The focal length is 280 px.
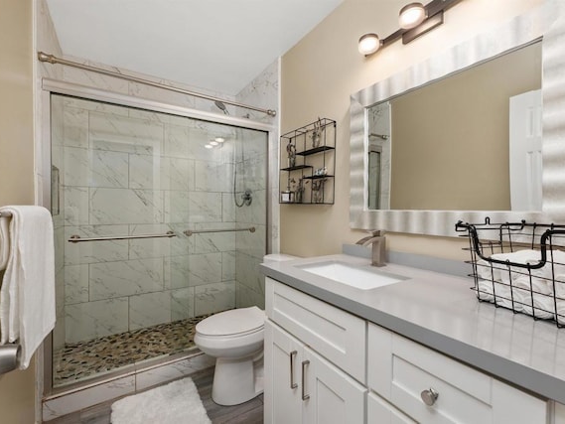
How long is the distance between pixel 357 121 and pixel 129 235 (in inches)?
77.2

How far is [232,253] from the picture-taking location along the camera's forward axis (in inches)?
104

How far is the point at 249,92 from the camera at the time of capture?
2789 mm

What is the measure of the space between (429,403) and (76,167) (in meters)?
2.45

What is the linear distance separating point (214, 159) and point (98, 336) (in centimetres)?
169

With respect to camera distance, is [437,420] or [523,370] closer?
[523,370]

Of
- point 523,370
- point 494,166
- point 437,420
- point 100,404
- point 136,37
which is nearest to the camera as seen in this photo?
point 523,370

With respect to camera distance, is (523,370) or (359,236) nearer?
(523,370)

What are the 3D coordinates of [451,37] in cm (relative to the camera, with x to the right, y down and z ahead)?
(71, -73, 115)

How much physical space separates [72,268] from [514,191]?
263 cm

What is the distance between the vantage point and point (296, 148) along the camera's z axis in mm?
2094

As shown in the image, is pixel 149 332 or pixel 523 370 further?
pixel 149 332

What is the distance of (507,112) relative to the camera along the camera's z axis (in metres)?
0.99

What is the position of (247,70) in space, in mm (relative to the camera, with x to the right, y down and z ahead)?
(-312, -1287, 2522)

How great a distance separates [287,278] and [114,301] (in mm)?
1855

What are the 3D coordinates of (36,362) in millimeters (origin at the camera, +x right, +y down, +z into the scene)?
(-1304, 800, 1493)

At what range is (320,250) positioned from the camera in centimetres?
187

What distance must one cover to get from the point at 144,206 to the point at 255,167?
0.99m

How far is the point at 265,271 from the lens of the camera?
126cm

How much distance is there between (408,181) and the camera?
134 cm

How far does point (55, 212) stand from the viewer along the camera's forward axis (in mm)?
1769

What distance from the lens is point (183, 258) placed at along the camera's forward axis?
8.02 feet

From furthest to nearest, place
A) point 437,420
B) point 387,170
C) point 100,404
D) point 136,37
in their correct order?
point 136,37, point 100,404, point 387,170, point 437,420
